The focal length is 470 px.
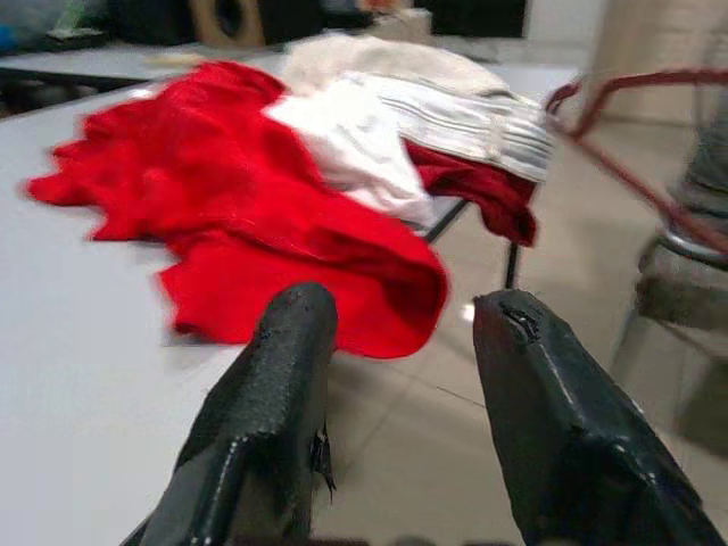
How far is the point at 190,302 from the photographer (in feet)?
0.88

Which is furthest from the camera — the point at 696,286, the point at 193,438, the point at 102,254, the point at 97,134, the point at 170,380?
the point at 696,286

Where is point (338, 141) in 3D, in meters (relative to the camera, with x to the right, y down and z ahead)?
(-0.022, -0.105, 0.364)

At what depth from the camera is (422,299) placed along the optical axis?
11.22 inches

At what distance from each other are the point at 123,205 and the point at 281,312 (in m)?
0.35

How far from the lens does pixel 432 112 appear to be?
0.42 meters

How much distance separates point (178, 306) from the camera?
0.27 meters

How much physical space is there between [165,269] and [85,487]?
15.6cm

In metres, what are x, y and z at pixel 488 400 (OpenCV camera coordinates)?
(0.024, 0.025, 0.091)

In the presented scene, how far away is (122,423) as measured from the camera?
0.723ft

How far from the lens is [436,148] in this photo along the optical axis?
1.335 ft

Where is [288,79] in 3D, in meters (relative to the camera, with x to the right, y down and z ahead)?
(-0.103, -0.259, 0.607)

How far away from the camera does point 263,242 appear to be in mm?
308

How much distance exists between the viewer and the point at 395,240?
0.29 meters

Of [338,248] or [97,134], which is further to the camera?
[97,134]

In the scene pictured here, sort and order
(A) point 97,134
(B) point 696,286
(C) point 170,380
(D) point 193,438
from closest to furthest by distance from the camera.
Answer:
(D) point 193,438 < (C) point 170,380 < (A) point 97,134 < (B) point 696,286

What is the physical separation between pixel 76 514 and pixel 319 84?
1.572ft

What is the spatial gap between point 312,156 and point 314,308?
0.991ft

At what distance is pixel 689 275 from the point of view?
0.82m

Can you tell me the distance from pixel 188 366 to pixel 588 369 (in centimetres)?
22.4

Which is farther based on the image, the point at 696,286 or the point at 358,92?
the point at 696,286

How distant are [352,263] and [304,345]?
0.22m

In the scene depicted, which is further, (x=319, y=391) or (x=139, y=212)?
(x=139, y=212)
